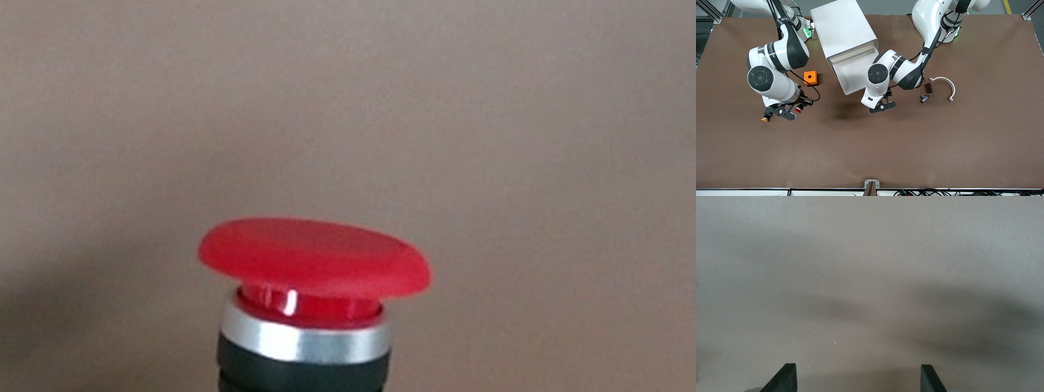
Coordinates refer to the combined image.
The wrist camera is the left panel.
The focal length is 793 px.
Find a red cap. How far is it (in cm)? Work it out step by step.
Location: (311, 261)
Edges: (210, 266), (429, 281)
Size in the image = √((429 - 210)² + (281 - 266)²) = 220 px
Actual size ≈ 3.5 cm
Depth = focal length · actual size / size in the image = 793 · 3.5 / 220 = 12.6 cm
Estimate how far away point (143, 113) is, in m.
0.378
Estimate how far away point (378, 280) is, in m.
0.119
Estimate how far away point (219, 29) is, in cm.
37.2
